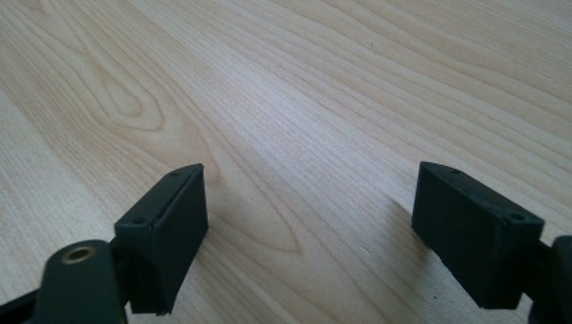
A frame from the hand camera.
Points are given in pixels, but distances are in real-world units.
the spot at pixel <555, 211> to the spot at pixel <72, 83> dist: 21 cm
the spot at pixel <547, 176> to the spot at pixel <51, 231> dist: 19 cm
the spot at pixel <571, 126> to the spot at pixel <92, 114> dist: 21 cm
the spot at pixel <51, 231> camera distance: 10 cm
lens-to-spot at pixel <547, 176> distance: 11 cm
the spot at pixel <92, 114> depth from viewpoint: 13 cm
